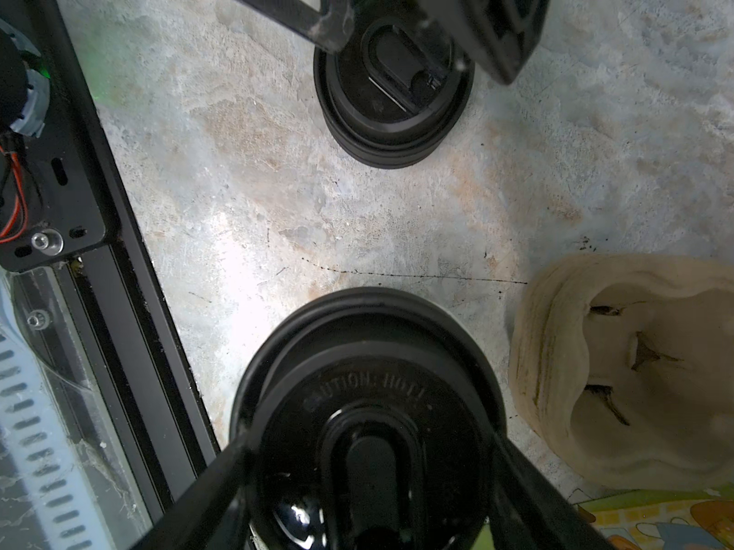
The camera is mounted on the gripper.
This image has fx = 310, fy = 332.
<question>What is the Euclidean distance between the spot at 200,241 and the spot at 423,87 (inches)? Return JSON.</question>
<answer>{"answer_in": 6.4}</answer>
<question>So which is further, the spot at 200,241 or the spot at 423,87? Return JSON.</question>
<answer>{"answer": "spot at 200,241"}</answer>
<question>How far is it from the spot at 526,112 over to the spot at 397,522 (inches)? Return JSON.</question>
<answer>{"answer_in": 9.0}</answer>
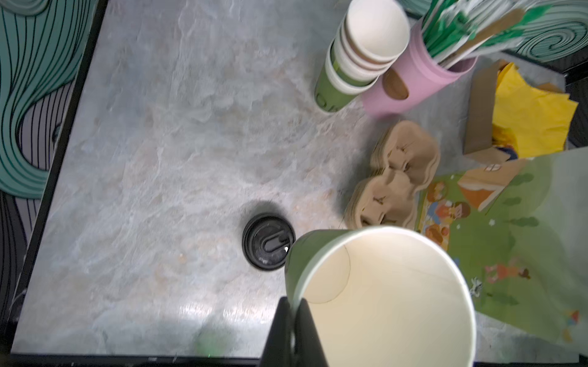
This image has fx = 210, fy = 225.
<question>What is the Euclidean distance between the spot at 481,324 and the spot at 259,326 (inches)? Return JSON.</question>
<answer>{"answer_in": 18.8}</answer>
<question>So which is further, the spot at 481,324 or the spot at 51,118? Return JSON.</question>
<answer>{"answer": "spot at 481,324"}</answer>
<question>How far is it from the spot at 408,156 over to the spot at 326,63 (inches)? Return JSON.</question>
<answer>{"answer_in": 9.1}</answer>
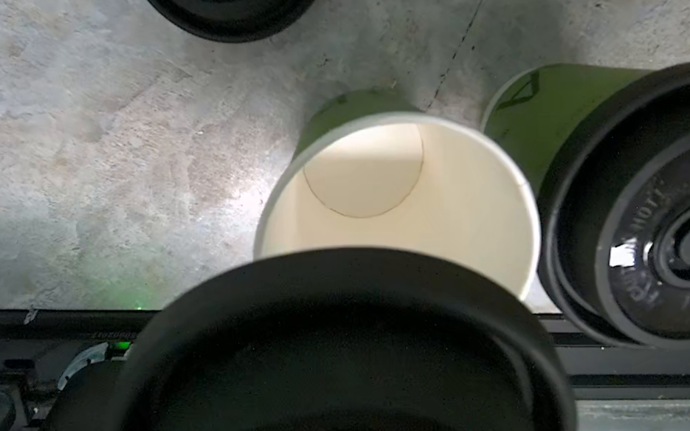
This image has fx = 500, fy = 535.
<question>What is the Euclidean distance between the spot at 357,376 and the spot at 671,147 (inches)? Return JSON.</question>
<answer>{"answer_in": 4.4}</answer>
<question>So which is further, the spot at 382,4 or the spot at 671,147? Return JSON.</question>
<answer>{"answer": "spot at 382,4"}</answer>
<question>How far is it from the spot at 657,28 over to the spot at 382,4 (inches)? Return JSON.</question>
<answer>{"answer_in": 5.3}</answer>
